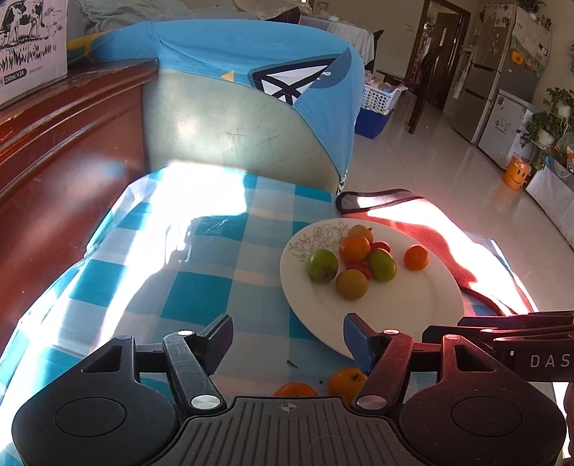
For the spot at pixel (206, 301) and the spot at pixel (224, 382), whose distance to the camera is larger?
the spot at pixel (206, 301)
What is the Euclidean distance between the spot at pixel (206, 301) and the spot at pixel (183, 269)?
approx. 46 millimeters
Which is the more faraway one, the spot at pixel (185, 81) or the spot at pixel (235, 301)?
the spot at pixel (185, 81)
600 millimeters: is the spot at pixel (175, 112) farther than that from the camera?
no
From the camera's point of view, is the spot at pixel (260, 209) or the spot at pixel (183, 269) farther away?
the spot at pixel (260, 209)
